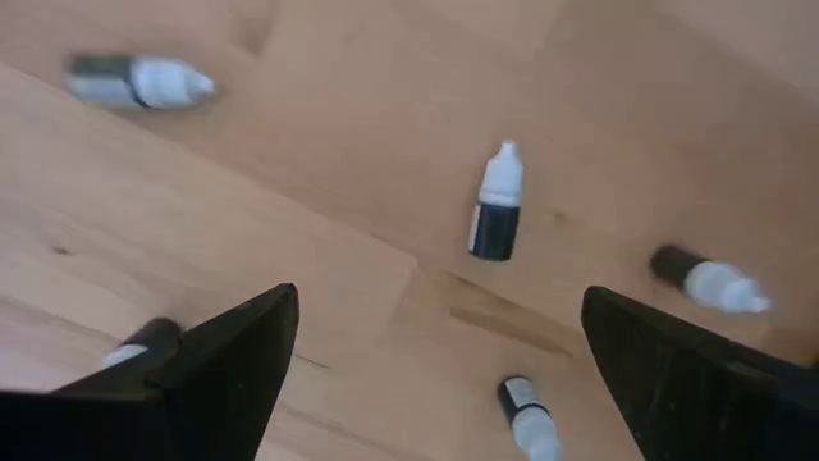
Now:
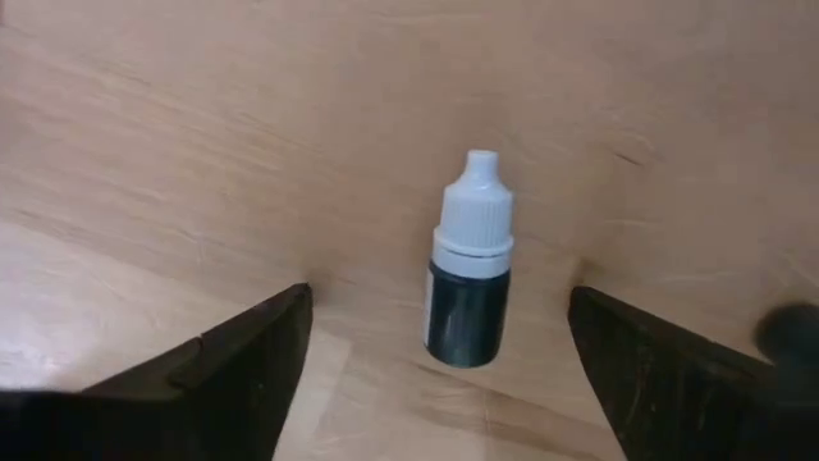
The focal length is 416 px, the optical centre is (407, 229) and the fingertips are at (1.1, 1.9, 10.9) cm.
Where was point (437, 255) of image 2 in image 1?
[480, 196]
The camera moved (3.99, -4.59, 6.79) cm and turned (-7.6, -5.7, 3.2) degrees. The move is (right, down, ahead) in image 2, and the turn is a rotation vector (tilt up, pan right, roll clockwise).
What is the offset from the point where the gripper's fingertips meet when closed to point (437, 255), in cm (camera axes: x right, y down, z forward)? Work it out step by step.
Same point in image 1: (480, 196)
Lens distortion: small
Without the rotation = (480, 196) rotated by (7.6, 5.7, -3.2) degrees = (522, 133)
Parallax in y = 133 - 255 = -122 px
Pixels from centre = 133 - 229 = -96 px
Depth = (focal length * move down - pixels from centre * move ahead) / parallax = (416 * (-4.59) - (-96) * 6.79) / (-122) = (-1909.44 - (-651.84)) / (-122) = -1257.6 / (-122) = 10.3 cm
Right of the camera = (x - centre x) * depth / focal length = (437 - 407) * 10.3 / 416 = 0.7 cm
Down from the camera = (y - centre y) * depth / focal length = (255 - 229) * 10.3 / 416 = 0.6 cm
From the fingertips = (right, down, depth) - fingertips = (0.7, 0.6, 10.3) - (1.1, 1.9, 10.9) = (-0.4, -1.3, -0.6) cm
Between the fingers? maybe
